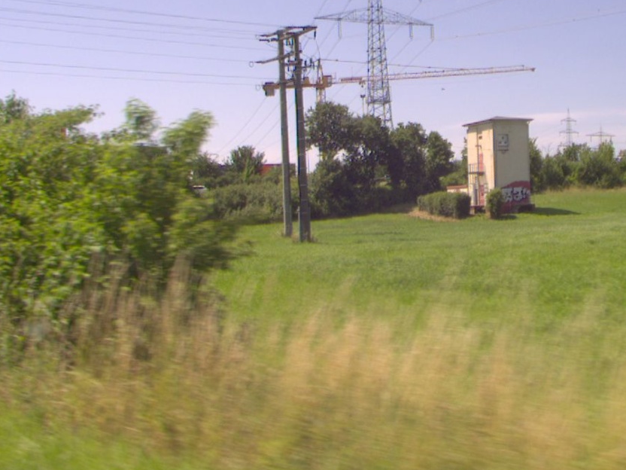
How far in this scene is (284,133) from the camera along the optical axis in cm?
6298

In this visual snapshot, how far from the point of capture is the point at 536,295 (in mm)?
19707

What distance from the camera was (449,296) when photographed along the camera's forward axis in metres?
19.1

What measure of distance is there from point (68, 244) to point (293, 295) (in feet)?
45.3

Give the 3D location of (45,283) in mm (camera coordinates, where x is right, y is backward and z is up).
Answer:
(-2676, -7952, -471)

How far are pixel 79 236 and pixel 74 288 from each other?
496mm

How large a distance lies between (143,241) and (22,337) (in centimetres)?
158

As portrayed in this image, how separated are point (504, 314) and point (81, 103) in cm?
1027

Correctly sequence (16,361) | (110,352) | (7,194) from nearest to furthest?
(110,352)
(16,361)
(7,194)

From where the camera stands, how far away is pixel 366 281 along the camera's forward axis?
76.6 feet

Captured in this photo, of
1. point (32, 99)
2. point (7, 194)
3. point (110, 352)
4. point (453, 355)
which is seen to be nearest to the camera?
point (110, 352)

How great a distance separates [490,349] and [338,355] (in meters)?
2.87

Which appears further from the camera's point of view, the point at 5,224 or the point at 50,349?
the point at 5,224

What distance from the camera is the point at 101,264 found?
24.5ft

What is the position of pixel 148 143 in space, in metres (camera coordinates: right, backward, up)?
(-1.60, -7.58, 0.88)

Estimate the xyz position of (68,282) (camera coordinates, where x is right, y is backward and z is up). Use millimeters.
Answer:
(-2427, -7850, -455)

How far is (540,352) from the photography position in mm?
12971

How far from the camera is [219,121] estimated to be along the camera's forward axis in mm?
8039

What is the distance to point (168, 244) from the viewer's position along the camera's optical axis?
736 centimetres

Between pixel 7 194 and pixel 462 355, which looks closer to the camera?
pixel 7 194

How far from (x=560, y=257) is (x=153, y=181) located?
24.5 meters

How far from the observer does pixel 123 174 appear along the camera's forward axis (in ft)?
25.6

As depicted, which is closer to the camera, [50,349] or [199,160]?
[50,349]
